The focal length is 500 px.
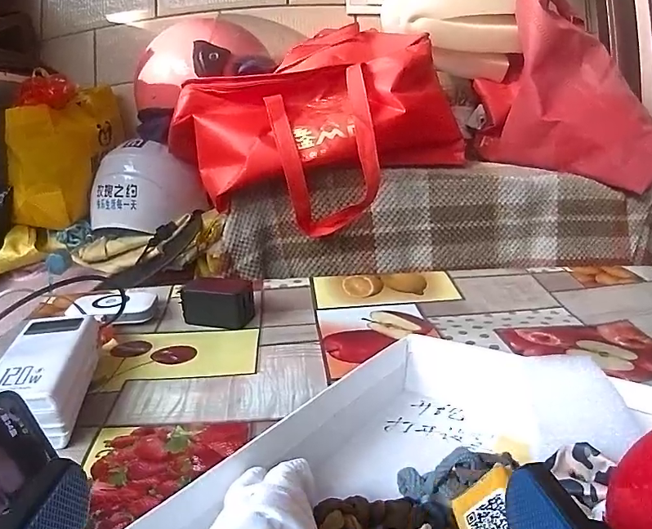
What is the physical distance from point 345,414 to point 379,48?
0.587 m

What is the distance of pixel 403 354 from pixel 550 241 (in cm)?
47.2

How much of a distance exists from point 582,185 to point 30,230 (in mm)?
885

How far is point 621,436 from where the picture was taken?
0.192 m

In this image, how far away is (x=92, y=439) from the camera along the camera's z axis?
0.284 metres

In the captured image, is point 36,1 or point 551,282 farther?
point 36,1

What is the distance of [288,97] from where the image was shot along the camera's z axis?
678mm

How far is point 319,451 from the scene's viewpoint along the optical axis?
10.01 inches

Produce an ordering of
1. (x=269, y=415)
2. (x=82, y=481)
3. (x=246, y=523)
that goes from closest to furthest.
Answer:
(x=82, y=481), (x=246, y=523), (x=269, y=415)

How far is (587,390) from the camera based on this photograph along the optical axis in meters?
0.238

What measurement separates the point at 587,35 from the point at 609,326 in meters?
0.501

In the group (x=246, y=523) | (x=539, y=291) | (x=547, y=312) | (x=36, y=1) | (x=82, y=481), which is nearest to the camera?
(x=82, y=481)

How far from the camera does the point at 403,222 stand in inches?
27.68

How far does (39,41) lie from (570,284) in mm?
1110

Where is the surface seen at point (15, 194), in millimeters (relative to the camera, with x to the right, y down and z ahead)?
(-528, -136, 744)

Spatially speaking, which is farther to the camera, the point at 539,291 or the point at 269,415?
the point at 539,291

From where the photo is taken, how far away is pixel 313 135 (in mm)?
656

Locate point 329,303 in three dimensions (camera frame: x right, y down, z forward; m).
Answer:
(0.004, 0.039, 0.514)

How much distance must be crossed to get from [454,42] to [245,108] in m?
0.353

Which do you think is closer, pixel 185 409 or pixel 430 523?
pixel 430 523

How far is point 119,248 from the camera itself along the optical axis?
742 mm

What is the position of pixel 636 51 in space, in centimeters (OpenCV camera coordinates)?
(58.3, -42.0, 76.0)

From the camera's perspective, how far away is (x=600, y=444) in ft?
0.622
